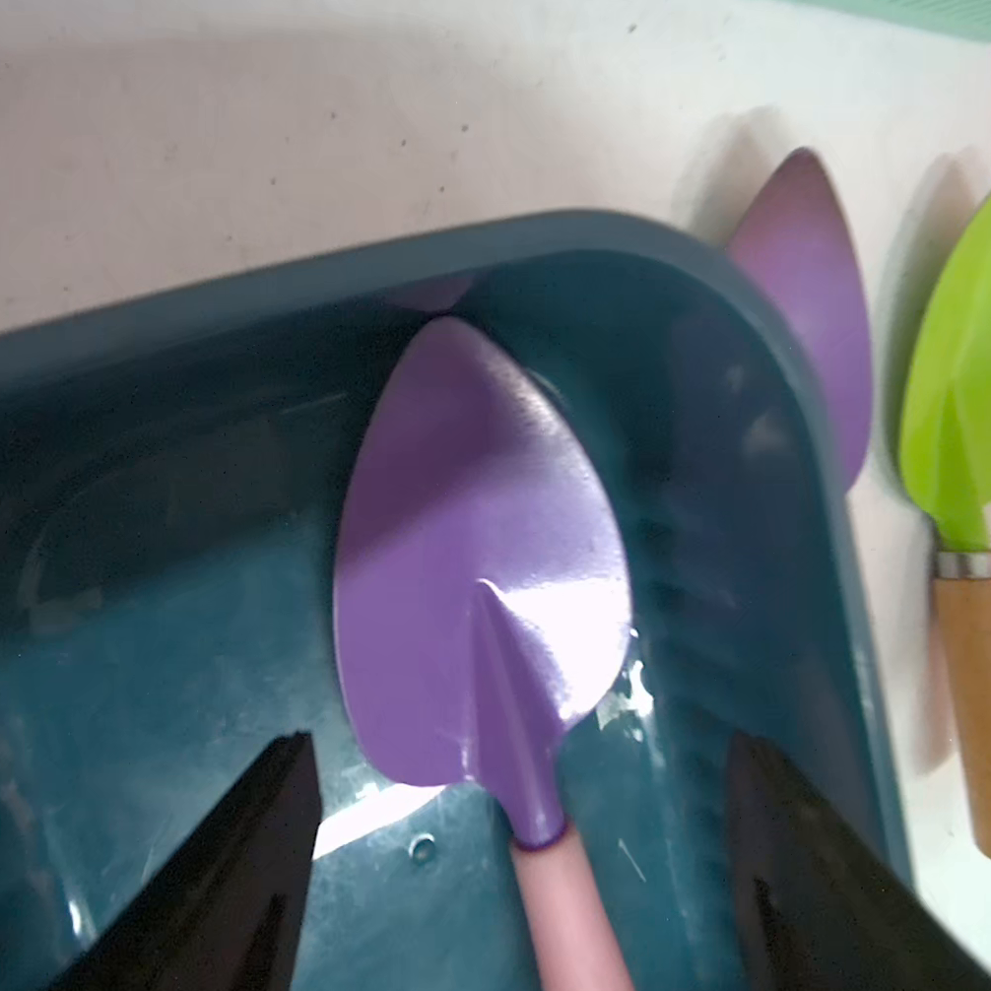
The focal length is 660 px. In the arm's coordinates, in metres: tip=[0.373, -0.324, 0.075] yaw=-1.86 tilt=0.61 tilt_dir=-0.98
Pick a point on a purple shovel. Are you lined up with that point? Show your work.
Purple shovel: at (484, 587)
Spot straight below the gripper: (410, 640)
Error right in the picture ≈ 0.017 m
Error up in the picture ≈ 0.010 m
Picture right, in the arm's axes = (cos(yaw), sin(yaw)) = (cos(-1.86), sin(-1.86)) = (-0.285, -0.958)
Picture up, in the arm's axes = (-sin(yaw), cos(yaw)) = (0.958, -0.285)
Move = error right × picture right + error up × picture up = 0.017 × (-0.285, -0.958) + 0.010 × (0.958, -0.285) = (0.005, -0.019) m
Goal = tip + move = (0.373, -0.324) + (0.005, -0.019) = (0.378, -0.343) m
Length of the move = √(0.005² + (-0.019)²) = 0.01965 m
Lined up (within 0.02 m)? 0.01965 < 0.02, so yes
